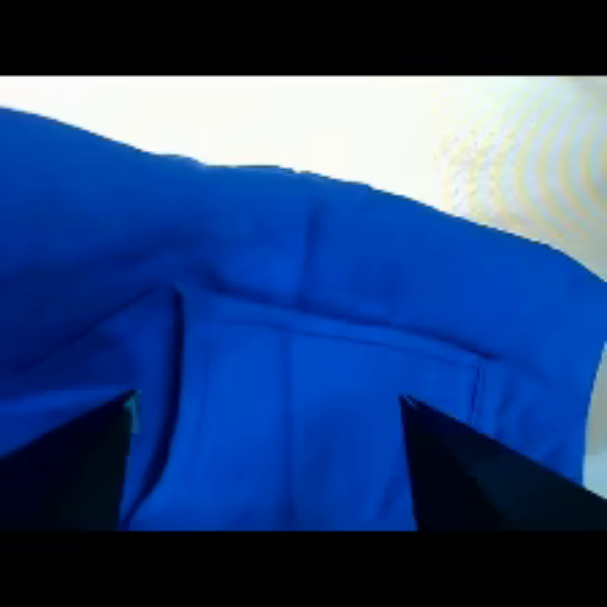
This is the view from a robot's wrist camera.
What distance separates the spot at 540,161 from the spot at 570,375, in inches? Around 3 inches.
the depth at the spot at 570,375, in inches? Around 8 inches.
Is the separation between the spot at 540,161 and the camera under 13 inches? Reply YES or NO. YES.
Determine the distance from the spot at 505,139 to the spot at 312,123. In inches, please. Around 2 inches.
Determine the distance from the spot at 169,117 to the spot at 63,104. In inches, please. Around 1 inch.
